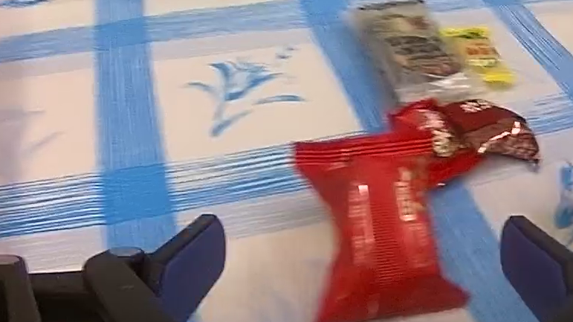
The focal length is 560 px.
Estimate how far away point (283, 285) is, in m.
0.180
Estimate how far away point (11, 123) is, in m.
0.215
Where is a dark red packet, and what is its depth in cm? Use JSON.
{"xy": [372, 181], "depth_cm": 18.0}
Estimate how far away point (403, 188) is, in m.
0.180
